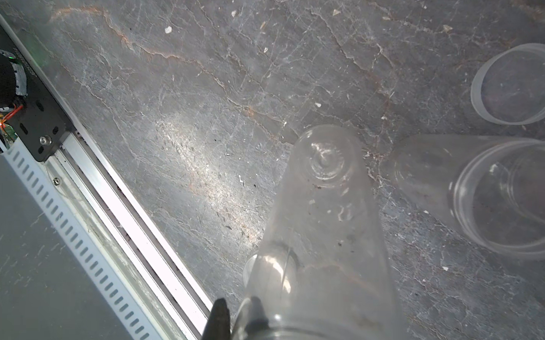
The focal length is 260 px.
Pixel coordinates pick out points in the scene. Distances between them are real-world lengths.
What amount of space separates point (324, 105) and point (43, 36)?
13.42 inches

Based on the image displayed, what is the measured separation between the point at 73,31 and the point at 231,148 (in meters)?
0.23

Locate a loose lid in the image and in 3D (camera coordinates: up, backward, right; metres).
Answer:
(520,84), at (0.064, -0.234, 0.196)

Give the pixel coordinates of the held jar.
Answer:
(322,238)

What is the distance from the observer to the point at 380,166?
0.833ft

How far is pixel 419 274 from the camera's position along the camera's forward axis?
0.26 metres

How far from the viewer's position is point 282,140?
26.1cm

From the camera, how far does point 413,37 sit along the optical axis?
238 millimetres

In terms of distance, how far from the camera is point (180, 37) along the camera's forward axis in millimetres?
260

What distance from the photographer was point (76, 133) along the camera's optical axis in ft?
0.95

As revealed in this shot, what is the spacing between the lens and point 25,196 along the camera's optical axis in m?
0.31

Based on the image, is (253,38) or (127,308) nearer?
(253,38)

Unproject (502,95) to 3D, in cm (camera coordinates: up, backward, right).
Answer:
(5.6, -23.6, 18.5)

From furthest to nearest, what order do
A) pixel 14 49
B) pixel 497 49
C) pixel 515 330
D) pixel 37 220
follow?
1. pixel 37 220
2. pixel 14 49
3. pixel 515 330
4. pixel 497 49

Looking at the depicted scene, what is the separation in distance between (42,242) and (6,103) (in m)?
0.17

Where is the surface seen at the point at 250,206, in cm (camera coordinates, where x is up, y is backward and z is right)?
(-3.7, -27.3, -2.6)

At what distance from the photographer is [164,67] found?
0.872 ft

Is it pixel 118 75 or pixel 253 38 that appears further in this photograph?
pixel 118 75

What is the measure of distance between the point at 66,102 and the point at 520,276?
499 mm
